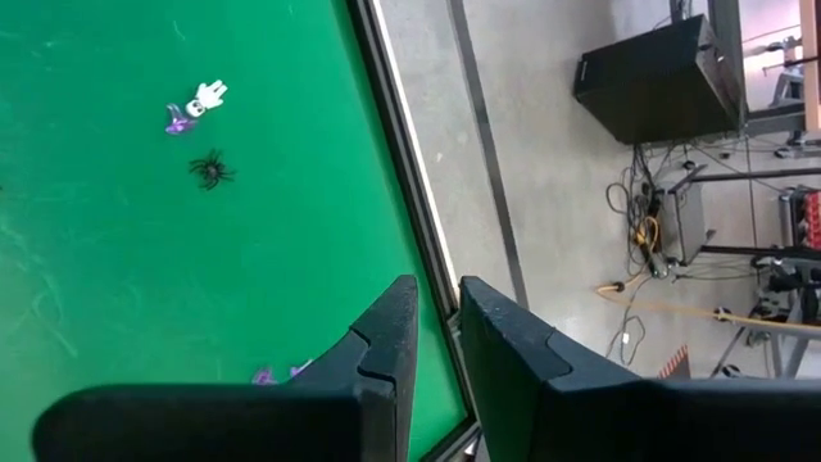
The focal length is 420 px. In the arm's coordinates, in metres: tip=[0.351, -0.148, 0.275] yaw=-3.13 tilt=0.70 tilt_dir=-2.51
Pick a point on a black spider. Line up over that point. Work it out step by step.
Black spider: pixel (209, 167)
Spot straight below the gripper: (226, 256)
Error right in the image ≈ -0.014 m
Error up in the image ≈ 0.073 m
Image right, in the arm's axes = (cos(yaw), sin(yaw)) = (cos(-3.13), sin(-3.13)) = (-1.000, -0.012)
Image up, in the arm's axes = (-sin(yaw), cos(yaw)) = (0.012, -1.000)
Move = error right * image right + error up * image up = -0.014 * (-1.000, -0.012) + 0.073 * (0.012, -1.000) = (0.015, -0.073) m
Target = tip + move = (0.351, -0.148) + (0.015, -0.073) = (0.366, -0.221) m
Length of the move = sqrt(0.015^2 + (-0.073)^2) = 0.075 m
Lined up to begin with (within 0.02 m)? 0.075 >= 0.02, so no
